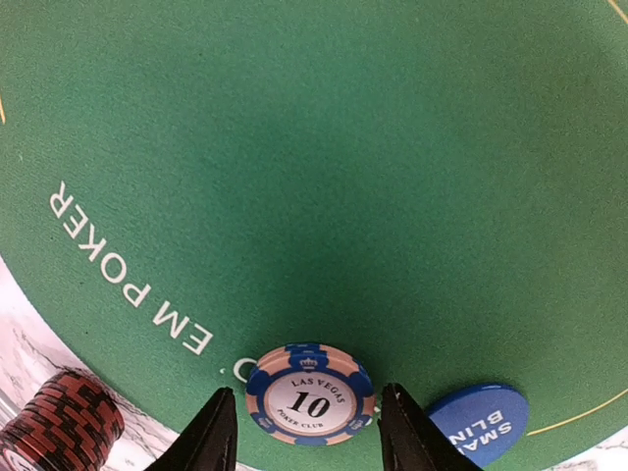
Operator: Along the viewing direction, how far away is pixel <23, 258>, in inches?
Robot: 3.8 inches
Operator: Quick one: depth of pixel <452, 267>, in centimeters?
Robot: 8.7 centimeters
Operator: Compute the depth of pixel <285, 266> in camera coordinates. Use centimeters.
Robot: 8.9 centimeters
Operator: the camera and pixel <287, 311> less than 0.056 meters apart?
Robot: no
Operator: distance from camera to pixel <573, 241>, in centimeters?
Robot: 8.2 centimeters
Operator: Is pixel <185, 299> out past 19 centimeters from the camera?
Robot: no
